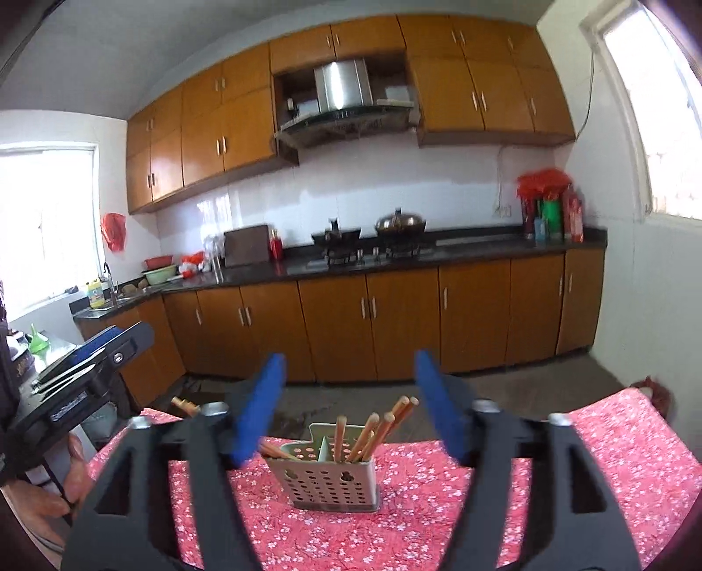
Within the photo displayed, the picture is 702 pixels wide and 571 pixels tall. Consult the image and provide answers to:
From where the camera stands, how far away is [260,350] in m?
1.60

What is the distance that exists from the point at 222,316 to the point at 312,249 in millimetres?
795

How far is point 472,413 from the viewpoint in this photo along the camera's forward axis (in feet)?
0.28

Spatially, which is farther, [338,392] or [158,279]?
[158,279]

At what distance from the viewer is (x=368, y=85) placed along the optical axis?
53.02 inches

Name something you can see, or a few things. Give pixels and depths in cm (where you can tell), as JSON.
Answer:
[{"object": "pale perforated utensil holder", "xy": [329, 481], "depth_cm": 26.3}, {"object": "red floral tablecloth", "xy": [629, 461]}, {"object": "stove", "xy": [373, 246], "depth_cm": 165.8}]

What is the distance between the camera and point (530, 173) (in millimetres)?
1552

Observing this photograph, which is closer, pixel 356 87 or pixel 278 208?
pixel 356 87

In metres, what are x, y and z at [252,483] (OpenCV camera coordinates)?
(-0.164, 0.328, 0.339)

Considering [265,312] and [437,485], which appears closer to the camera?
[437,485]

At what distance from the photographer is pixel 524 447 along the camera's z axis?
2.68 inches

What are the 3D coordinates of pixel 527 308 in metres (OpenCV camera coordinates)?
(0.989, 0.132, 1.285)

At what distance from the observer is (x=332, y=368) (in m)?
1.56

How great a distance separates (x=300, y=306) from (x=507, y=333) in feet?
3.91

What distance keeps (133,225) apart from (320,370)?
2.10m

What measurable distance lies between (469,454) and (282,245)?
2026 millimetres

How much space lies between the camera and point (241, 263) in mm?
1984

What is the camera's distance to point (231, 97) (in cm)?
140.2
